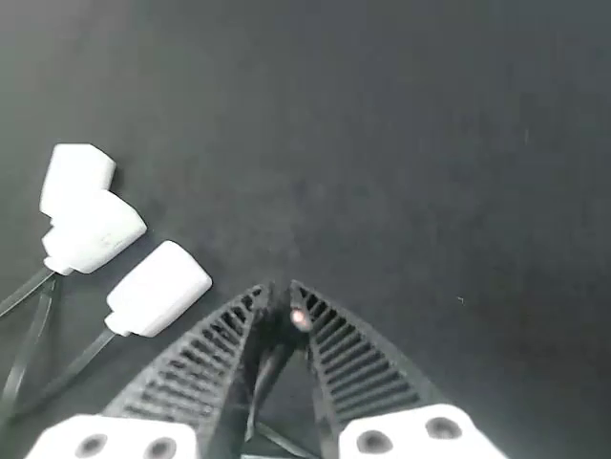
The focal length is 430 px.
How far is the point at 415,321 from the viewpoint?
22.2 centimetres

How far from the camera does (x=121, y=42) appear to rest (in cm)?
33.9

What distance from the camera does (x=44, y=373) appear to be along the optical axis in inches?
9.74

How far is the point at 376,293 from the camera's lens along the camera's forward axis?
0.757ft

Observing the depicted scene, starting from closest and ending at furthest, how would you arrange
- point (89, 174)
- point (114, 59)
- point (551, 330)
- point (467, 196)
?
point (551, 330)
point (467, 196)
point (89, 174)
point (114, 59)

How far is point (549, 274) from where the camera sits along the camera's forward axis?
219mm

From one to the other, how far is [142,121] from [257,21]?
111 mm

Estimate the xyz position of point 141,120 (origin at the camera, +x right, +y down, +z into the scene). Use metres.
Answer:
(-0.111, -0.072, 0.306)

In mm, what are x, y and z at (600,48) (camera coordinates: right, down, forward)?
(180, -105, 259)

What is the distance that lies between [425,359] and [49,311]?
218mm

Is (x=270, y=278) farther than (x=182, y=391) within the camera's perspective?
Yes

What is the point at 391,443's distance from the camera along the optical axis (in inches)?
2.83

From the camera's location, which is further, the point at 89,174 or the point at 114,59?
the point at 114,59

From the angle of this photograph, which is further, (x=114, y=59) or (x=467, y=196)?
(x=114, y=59)

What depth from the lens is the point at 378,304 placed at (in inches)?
8.99

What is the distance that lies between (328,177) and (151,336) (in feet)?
0.445

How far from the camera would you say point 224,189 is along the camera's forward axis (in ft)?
0.891

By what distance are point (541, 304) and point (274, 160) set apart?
0.167 meters

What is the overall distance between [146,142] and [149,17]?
117 millimetres

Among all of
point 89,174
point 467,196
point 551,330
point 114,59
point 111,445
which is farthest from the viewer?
point 114,59

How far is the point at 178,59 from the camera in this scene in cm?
32.1

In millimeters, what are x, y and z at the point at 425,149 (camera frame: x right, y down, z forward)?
(74, -43, 256)

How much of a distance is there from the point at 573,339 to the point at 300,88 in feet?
0.695
